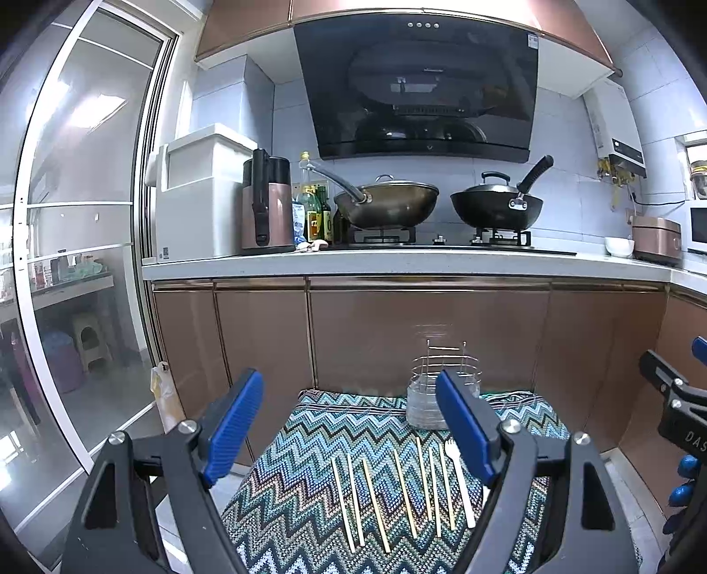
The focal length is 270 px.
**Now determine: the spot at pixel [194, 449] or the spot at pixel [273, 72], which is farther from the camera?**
The spot at pixel [273, 72] is further.

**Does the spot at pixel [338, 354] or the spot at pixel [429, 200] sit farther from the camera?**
My answer is the spot at pixel [429, 200].

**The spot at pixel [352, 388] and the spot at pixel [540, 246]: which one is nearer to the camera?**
The spot at pixel [352, 388] is closer.

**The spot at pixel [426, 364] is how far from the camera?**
I'd say 0.526 metres.

